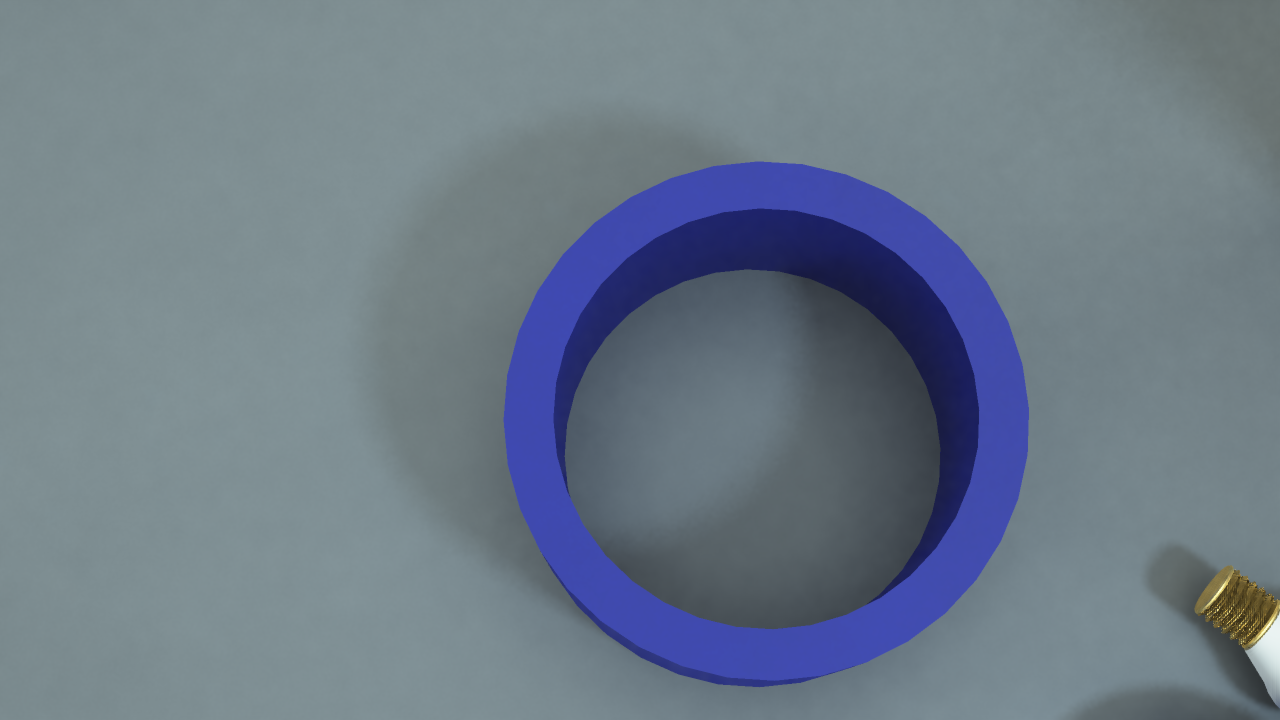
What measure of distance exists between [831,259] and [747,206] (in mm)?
32

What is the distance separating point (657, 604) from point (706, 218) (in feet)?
0.23

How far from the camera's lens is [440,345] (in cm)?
40.4

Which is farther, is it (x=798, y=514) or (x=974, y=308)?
(x=798, y=514)

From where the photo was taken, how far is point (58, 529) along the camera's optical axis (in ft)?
1.30

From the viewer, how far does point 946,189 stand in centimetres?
41.0

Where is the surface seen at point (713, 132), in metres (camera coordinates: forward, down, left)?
(0.412, -0.047, -0.015)

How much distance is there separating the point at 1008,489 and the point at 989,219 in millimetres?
79

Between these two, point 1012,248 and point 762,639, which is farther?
point 1012,248

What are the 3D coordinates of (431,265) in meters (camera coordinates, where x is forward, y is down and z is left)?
(0.407, -0.019, 0.043)

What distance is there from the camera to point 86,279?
16.03 inches

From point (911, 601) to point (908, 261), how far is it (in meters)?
0.06

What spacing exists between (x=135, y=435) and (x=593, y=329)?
0.321ft

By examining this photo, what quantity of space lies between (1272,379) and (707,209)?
12.8 cm

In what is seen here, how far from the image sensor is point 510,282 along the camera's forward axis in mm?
407

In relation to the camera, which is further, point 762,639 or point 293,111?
point 293,111

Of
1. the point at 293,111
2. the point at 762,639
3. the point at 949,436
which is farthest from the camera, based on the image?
the point at 293,111

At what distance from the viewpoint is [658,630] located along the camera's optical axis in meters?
0.34

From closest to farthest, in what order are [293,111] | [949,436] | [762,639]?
[762,639]
[949,436]
[293,111]

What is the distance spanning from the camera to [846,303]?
405 mm

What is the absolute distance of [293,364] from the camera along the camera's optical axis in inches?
15.89

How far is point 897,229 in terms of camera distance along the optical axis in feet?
1.18

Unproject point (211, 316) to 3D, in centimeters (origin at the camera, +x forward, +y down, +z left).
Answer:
(40.6, -0.9, 8.8)
